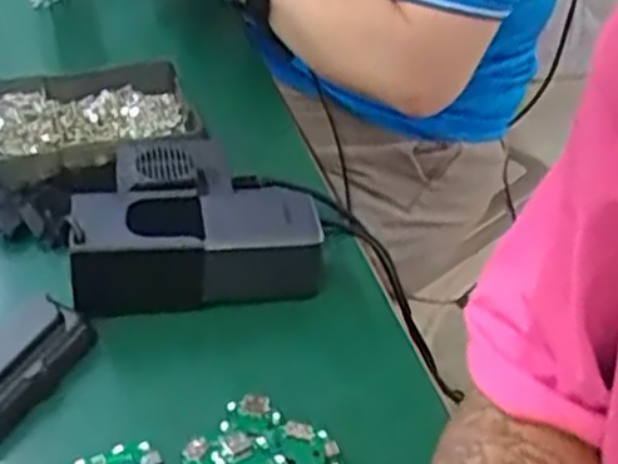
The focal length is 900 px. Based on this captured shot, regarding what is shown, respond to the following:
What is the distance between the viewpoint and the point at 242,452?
460 millimetres

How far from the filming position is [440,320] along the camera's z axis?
39.84 inches

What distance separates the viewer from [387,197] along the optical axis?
2.948 ft

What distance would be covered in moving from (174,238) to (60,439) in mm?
134

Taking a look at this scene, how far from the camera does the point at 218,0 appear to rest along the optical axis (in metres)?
0.77

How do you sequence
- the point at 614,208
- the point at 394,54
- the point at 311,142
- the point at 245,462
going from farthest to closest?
1. the point at 311,142
2. the point at 394,54
3. the point at 245,462
4. the point at 614,208

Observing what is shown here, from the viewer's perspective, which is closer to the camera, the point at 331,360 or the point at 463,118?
the point at 331,360

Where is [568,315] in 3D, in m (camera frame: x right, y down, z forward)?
(0.099, 0.032, 0.351)

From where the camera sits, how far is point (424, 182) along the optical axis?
898 mm

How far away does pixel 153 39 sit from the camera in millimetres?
1047

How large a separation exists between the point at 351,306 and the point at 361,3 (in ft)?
0.98

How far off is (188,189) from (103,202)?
5.5 cm

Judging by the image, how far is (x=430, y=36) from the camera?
0.72 m

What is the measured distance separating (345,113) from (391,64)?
0.512 ft

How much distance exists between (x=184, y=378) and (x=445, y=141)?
1.517 ft

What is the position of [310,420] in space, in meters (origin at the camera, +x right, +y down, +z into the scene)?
(0.001, 0.101, 0.486)

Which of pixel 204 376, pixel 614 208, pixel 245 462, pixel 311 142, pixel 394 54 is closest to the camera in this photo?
pixel 614 208

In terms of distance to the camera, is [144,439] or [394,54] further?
[394,54]

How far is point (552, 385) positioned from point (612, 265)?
2.81 inches

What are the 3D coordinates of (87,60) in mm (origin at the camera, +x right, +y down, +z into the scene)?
(-246, -190, 984)

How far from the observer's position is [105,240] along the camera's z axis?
533 millimetres

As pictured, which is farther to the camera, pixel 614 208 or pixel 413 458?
pixel 413 458

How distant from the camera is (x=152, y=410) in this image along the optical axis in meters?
0.50
